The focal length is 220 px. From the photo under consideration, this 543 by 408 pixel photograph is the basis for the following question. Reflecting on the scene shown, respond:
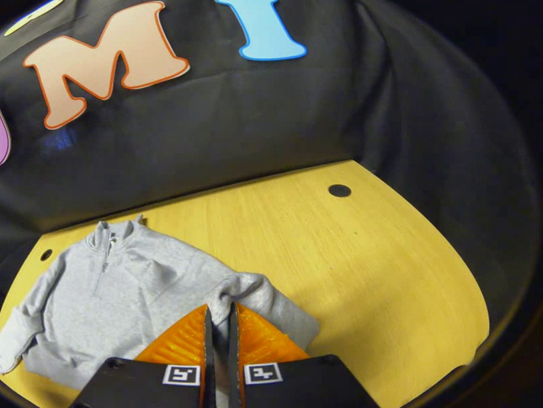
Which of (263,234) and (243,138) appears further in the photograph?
(243,138)

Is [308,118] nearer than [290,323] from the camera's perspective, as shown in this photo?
No

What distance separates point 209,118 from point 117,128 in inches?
8.82

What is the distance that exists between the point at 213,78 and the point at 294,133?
254 millimetres

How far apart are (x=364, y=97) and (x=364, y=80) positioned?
0.218ft

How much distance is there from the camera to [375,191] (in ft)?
1.665

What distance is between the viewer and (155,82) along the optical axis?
35.2cm

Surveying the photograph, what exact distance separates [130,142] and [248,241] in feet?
1.257

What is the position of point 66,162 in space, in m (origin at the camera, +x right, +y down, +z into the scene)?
(-0.516, -0.140, 0.352)

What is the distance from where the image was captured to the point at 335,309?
0.267 m

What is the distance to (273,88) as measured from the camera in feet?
1.478

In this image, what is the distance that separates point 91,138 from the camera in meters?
0.356

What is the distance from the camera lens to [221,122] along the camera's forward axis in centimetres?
46.3

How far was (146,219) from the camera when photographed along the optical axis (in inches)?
19.44

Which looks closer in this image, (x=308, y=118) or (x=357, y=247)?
(x=357, y=247)

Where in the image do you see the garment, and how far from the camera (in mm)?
(114, 291), 275 mm

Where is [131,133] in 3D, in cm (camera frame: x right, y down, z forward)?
(-31.7, -19.9, 39.9)

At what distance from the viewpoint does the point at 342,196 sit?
0.500m

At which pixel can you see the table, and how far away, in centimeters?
(360,271), 31.9 centimeters
